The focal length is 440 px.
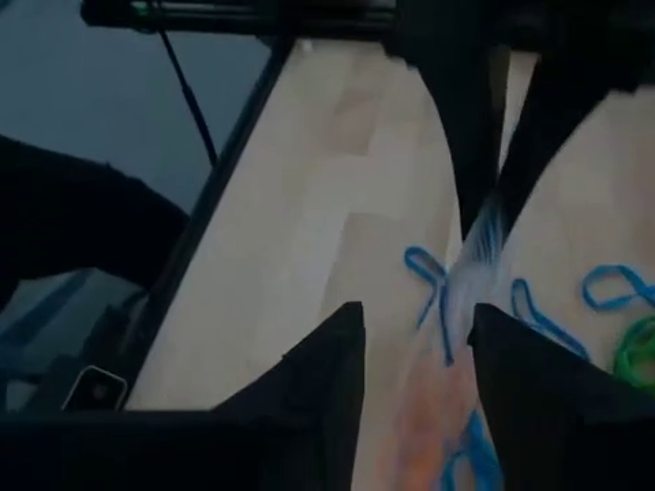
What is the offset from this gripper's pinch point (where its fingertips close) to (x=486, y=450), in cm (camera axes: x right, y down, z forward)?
(7.6, 10.7, 15.5)

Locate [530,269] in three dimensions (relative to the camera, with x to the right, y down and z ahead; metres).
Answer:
(0.154, 0.018, 0.323)

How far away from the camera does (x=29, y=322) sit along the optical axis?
1032mm

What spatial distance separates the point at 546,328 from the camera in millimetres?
297

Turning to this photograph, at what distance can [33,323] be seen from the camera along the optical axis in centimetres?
102.9

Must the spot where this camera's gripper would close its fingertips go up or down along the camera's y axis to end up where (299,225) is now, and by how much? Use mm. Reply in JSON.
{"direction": "up", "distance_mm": 36}

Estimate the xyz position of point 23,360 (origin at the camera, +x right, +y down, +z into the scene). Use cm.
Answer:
(-63.5, 24.3, 99.1)

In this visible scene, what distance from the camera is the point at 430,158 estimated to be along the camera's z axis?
394mm

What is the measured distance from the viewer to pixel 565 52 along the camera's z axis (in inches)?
4.14

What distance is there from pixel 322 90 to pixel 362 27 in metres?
0.093

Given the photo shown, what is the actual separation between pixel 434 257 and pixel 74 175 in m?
0.576

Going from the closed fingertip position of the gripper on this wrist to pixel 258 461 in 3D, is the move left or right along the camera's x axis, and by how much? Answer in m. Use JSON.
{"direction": "left", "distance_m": 0.028}

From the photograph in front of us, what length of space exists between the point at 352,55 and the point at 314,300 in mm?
294

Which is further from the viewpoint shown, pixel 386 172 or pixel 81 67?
pixel 81 67

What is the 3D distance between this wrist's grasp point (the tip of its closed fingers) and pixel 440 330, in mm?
215

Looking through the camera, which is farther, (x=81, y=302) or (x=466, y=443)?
(x=81, y=302)

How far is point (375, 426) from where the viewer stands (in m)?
0.286

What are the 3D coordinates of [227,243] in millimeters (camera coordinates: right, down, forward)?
(-83, -2, 383)

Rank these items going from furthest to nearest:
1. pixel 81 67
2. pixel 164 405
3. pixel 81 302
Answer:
pixel 81 67
pixel 81 302
pixel 164 405

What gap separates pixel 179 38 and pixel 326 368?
612mm

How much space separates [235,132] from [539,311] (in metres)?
0.324

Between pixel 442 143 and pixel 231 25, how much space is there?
308mm

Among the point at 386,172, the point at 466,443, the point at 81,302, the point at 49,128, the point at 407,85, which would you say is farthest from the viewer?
the point at 49,128

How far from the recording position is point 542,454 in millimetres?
64

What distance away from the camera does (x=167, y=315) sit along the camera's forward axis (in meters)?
0.356

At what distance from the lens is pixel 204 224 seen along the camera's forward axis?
0.397 m

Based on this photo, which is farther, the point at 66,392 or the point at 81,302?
the point at 81,302
